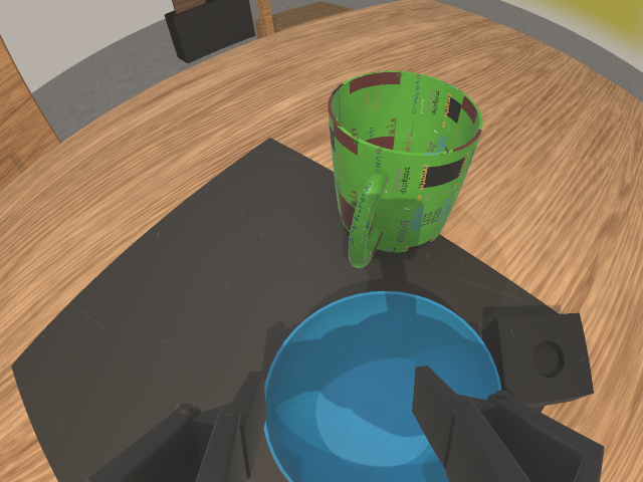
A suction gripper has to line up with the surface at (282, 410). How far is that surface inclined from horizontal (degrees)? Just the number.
63

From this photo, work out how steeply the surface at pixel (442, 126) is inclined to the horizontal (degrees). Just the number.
88

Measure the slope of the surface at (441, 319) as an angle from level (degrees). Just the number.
78

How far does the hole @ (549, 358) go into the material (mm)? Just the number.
7

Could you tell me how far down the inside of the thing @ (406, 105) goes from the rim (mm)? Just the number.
94

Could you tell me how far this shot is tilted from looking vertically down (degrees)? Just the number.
35

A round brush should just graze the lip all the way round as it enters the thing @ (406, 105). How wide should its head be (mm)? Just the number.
96

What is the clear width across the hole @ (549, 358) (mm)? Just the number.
25

